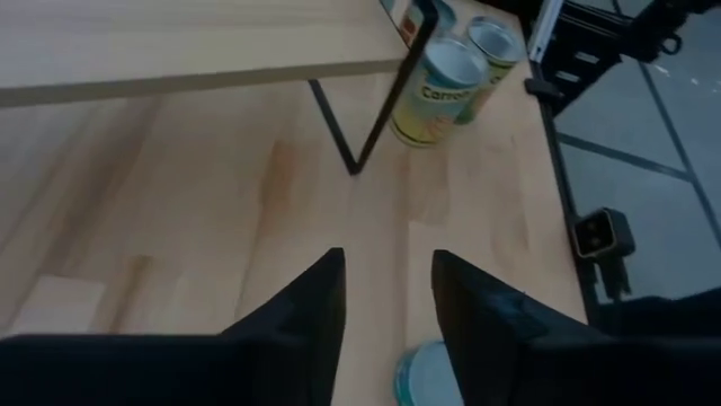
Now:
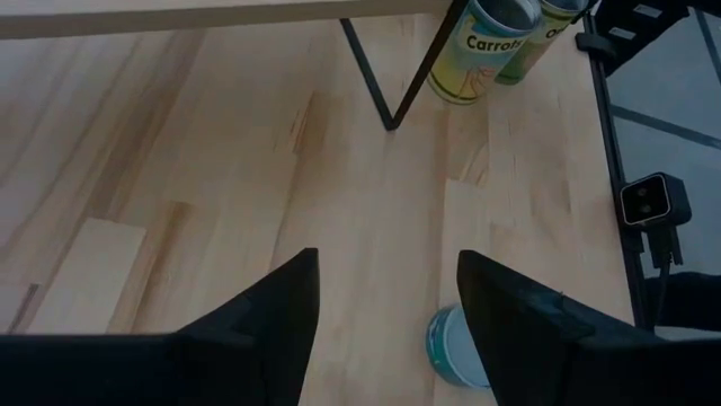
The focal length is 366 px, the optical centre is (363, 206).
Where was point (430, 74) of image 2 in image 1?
[392, 121]
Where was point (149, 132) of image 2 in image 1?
[110, 185]
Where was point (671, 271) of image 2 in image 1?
[623, 299]
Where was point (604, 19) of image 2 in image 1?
[549, 66]
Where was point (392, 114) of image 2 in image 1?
[356, 159]
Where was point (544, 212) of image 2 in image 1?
[504, 248]
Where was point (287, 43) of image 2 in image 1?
[252, 93]
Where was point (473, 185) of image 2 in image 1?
[435, 225]
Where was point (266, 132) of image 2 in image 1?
[231, 181]
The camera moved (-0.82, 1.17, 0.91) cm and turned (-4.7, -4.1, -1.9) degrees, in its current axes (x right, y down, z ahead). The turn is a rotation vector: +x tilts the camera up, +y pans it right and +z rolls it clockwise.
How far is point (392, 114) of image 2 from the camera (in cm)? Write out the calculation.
Match in image 1: (356, 159)
Lens distortion: small
Without the rotation = (356, 159) rotated by (4.7, 4.1, 1.9) degrees = (384, 128)
Parallax in y = 128 - 114 = 14 px
Pixels from centre = 128 - 206 = -78 px
Depth = (focal length × move down - pixels from centre × move ahead) / parallax = (366 × 1.17 - (-78) × 0.91) / 14 = (428.22 - (-70.98)) / 14 = 499.2 / 14 = 35.7 cm
